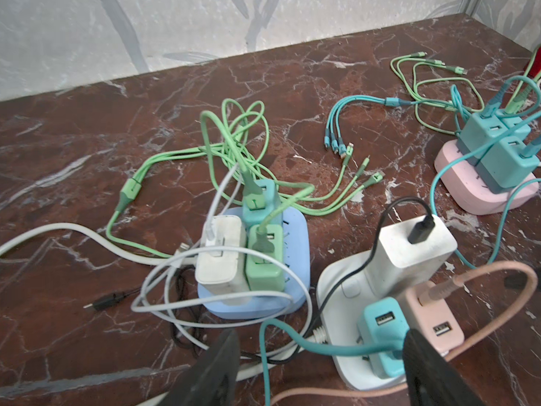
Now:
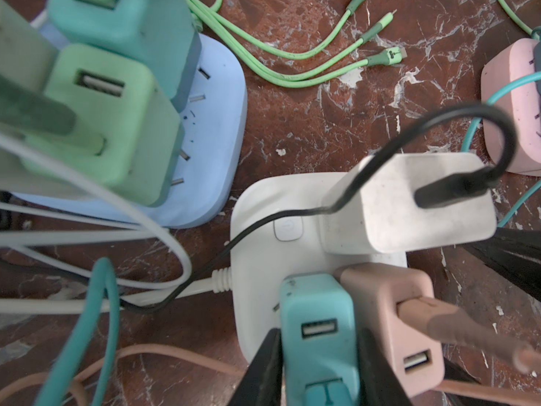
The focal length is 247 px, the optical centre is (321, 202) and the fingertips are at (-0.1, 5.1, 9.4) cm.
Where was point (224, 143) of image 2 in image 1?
[303, 253]
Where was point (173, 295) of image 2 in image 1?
[296, 350]
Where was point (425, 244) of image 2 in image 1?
[421, 259]
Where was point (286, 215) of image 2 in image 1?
[349, 277]
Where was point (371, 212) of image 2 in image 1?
[389, 251]
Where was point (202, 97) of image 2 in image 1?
[288, 233]
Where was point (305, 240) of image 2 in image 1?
[363, 292]
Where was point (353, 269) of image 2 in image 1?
[393, 294]
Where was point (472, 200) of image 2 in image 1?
[433, 231]
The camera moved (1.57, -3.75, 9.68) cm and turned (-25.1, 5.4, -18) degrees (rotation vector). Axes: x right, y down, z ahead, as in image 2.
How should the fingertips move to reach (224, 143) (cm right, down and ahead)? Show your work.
Same point in image 1: (303, 253)
Lens distortion: small
With the camera's turn undone = (303, 253) rotated by (25.1, -5.4, 18) degrees = (281, 132)
Shift in x = 281 - 224 = 57 px
Pixels from centre = 281 - 321 = -40 px
Depth = (focal length * move right - pixels from centre * move ahead) / shift = (247 * 1.57 - (-40) * 9.68) / 57 = (387.79 - (-387.2)) / 57 = 774.99 / 57 = 13.6 cm
Right of the camera: about -5.4 cm
Down from the camera: about -3.1 cm
From the fingertips = (right, down, depth) - fingertips = (-5.4, -3.1, 13.6) - (-0.1, 5.1, 9.4) = (-5.3, -8.2, 4.2) cm
Is that point where the fingertips would close? no
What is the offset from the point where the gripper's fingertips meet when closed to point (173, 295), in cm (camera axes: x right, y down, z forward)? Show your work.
Same point in image 1: (296, 350)
Lens distortion: small
With the camera's turn undone = (296, 350) rotated by (25.1, -5.4, 18) degrees = (253, 214)
Shift in y = 214 - 295 = -81 px
Pixels from centre = 214 - 202 = 12 px
Depth = (focal length * move down - pixels from centre * move ahead) / shift = (247 * (-3.75) - 12 * 9.68) / (-81) = (-926.25 - 116.16) / (-81) = -1042.41 / (-81) = 12.9 cm
Right of the camera: about -7.8 cm
Down from the camera: about 4.5 cm
From the fingertips = (right, down, depth) - fingertips = (-7.8, 4.5, 12.9) - (-0.1, 5.1, 9.4) = (-7.7, -0.6, 3.5) cm
Is that point where the fingertips would close? no
